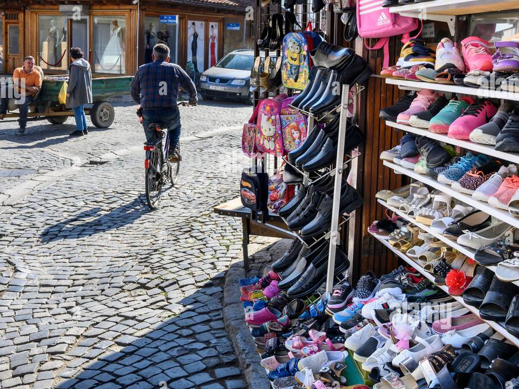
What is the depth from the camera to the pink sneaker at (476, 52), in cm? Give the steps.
Edges: (476, 36), (476, 71)
Real size across the view ≈ 17.0 cm
Size in pixels = 71 - 36 = 35 px
Focal length ≈ 680 px
Depth = focal length · real size / size in pixels = 680 · 17.0 / 35 = 330.3 cm
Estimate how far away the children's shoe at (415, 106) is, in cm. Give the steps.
Edges: (431, 90), (398, 124)
Real size across the view ≈ 27.2 cm
Size in pixels = √((431 - 398)² + (124 - 90)²) = 47 px
Depth = focal length · real size / size in pixels = 680 · 27.2 / 47 = 393.5 cm
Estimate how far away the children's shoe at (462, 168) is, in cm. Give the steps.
Edges: (438, 181), (483, 155)
Real size across the view ≈ 27.1 cm
Size in pixels = √((483 - 438)² + (181 - 155)²) = 52 px
Depth = focal length · real size / size in pixels = 680 · 27.1 / 52 = 354.4 cm
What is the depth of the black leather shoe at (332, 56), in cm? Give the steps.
Edges: (310, 56), (354, 51)
Real size across the view ≈ 28.1 cm
Size in pixels = √((354 - 310)² + (56 - 51)²) = 44 px
Depth = focal length · real size / size in pixels = 680 · 28.1 / 44 = 434.3 cm
